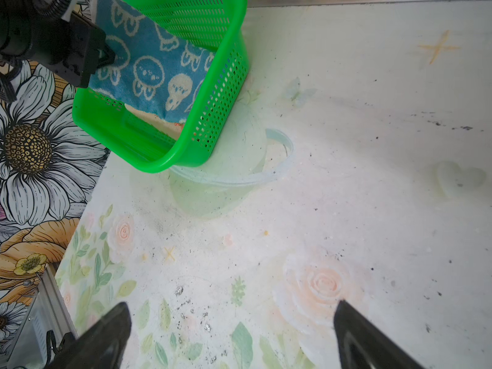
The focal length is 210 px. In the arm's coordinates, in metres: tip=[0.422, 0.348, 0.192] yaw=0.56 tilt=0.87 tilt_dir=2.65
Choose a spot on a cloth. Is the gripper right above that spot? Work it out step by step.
Cloth: at (154, 77)
Going straight down, the gripper lands at: (306, 276)
Offset right in the image ≈ -0.191 m
Offset up in the image ≈ 0.279 m
Image right, in the arm's axes = (cos(yaw), sin(yaw)) = (cos(0.56), sin(0.56)) = (0.847, 0.531)
Image up, in the arm's axes = (-sin(yaw), cos(yaw)) = (-0.531, 0.847)
Move = offset right × image right + offset up × image up = -0.191 × (0.847, 0.531) + 0.279 × (-0.531, 0.847) = (-0.310, 0.135) m
New position = tip + move = (0.422, 0.348) + (-0.310, 0.135) = (0.112, 0.483) m
Length of the move = √((-0.310)² + 0.135²) = 0.338 m
Lined up (within 0.02 m)? 0.338 ≥ 0.02, so no
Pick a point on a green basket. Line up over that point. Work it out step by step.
Green basket: at (205, 22)
Going straight down, the gripper lands at: (306, 276)
Offset right in the image ≈ -0.114 m
Offset up in the image ≈ 0.369 m
Image right, in the arm's axes = (cos(yaw), sin(yaw)) = (cos(0.56), sin(0.56)) = (0.847, 0.531)
Image up, in the arm's axes = (-sin(yaw), cos(yaw)) = (-0.531, 0.847)
Move = offset right × image right + offset up × image up = -0.114 × (0.847, 0.531) + 0.369 × (-0.531, 0.847) = (-0.292, 0.252) m
New position = tip + move = (0.422, 0.348) + (-0.292, 0.252) = (0.130, 0.600) m
Length of the move = √((-0.292)² + 0.252²) = 0.386 m
Lined up before moving (within 0.02 m)? 0.386 ≥ 0.02, so no
